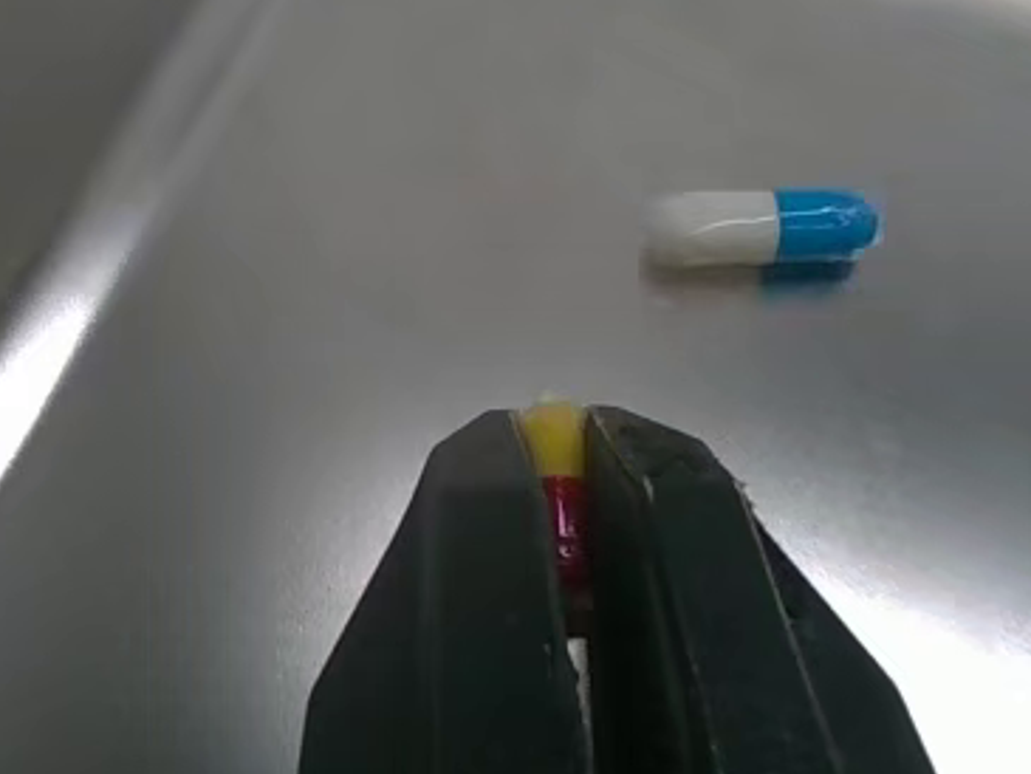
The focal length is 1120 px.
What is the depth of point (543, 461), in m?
0.10
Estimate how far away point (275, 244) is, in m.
0.12
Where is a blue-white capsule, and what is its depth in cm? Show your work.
Location: (786, 224)
Edges: (647, 231), (876, 224)
Size in the image = √((876 − 647)² + (231 − 224)²) = 229 px
Actual size ≈ 2.3 cm
Depth = focal length × actual size ÷ size in the image = 1120 × 2.3 ÷ 229 = 11.2 cm
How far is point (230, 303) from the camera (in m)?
0.12
